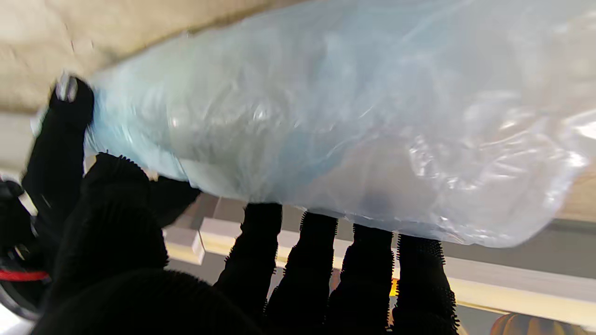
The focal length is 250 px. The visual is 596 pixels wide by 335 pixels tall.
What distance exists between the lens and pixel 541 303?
347 millimetres

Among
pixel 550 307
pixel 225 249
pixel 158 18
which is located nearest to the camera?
pixel 158 18

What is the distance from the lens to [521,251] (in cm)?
38.1

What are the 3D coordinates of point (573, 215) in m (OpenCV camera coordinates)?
(0.407, 0.057, 0.359)

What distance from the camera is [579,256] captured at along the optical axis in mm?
356

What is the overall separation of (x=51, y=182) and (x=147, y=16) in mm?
114

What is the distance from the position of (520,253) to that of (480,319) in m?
0.118

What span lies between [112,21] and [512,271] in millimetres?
546

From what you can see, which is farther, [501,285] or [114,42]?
[501,285]

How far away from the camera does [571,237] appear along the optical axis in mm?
368

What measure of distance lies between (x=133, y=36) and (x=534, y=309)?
552mm

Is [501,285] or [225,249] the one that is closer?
[501,285]

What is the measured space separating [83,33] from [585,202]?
54.2 centimetres

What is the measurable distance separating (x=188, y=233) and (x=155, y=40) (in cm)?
49.3

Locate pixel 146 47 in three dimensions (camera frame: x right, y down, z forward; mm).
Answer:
(-98, -87, 171)

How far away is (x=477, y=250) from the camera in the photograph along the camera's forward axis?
0.400 m

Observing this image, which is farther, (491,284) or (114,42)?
(491,284)

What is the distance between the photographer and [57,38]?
178 millimetres

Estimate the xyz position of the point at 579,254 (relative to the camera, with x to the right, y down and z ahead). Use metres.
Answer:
(0.414, 0.114, 0.357)

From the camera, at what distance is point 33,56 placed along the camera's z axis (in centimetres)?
20.6

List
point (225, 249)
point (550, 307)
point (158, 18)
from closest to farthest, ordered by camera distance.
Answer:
1. point (158, 18)
2. point (550, 307)
3. point (225, 249)

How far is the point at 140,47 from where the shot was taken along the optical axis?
0.173 meters

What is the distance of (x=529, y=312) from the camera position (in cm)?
34.7
